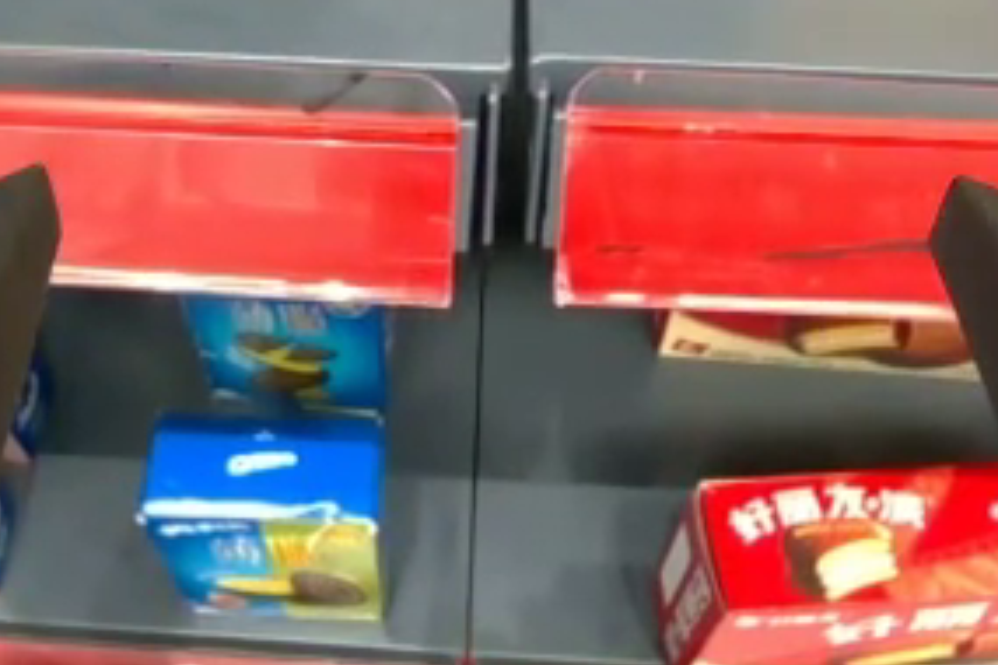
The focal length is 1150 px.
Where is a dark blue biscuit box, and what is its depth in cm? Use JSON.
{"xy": [260, 491], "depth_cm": 47.2}
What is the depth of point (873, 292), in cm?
22.5
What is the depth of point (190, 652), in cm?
55.9
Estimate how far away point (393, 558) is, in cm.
57.7
